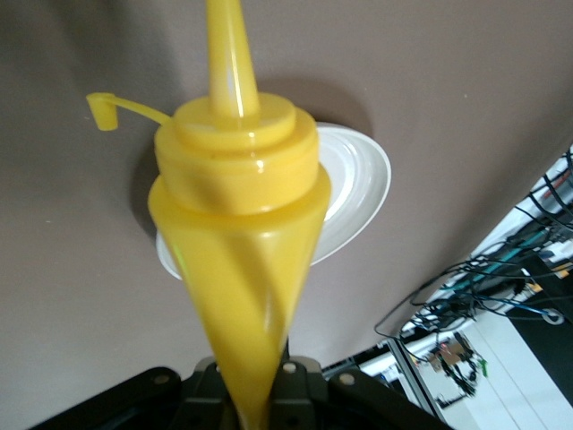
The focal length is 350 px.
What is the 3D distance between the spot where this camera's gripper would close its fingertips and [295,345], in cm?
61.9

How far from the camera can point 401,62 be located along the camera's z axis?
0.240 m

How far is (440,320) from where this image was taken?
103.3cm

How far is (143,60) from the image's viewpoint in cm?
17.6

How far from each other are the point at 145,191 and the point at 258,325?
18.9 centimetres

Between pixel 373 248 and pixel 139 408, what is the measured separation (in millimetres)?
415

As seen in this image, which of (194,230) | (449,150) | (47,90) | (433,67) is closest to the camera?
(194,230)

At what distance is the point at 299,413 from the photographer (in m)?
0.089

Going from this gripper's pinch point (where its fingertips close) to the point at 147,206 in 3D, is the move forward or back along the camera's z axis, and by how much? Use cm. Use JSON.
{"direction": "forward", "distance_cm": 9.3}

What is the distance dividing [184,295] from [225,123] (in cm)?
34.4

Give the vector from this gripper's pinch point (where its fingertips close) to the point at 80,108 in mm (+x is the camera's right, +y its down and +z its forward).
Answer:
(-100, -117, 19)

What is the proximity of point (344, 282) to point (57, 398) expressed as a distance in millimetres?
440

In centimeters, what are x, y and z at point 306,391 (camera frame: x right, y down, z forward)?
(0.6, 5.4, 10.7)

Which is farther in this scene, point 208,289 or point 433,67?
point 433,67

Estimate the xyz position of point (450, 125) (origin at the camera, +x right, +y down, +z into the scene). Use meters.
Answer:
(0.152, -0.085, 0.323)

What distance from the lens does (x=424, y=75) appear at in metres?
0.259

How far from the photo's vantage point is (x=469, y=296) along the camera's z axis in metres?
0.896

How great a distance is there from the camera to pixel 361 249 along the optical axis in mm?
467

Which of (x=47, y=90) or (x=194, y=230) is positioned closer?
(x=194, y=230)

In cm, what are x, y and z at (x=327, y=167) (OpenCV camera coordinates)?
(3.2, -4.0, 28.6)

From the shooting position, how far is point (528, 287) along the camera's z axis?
2.700 feet

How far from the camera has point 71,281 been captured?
0.955 ft

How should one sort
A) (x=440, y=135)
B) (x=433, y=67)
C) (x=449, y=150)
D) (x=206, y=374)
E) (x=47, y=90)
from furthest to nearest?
1. (x=449, y=150)
2. (x=440, y=135)
3. (x=433, y=67)
4. (x=47, y=90)
5. (x=206, y=374)

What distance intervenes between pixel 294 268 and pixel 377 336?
105.0cm

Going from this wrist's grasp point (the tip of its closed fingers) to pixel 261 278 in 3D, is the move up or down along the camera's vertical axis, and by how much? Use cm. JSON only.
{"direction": "up", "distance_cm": 4.6}

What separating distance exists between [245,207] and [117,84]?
5.97 inches

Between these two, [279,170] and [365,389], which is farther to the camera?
[365,389]
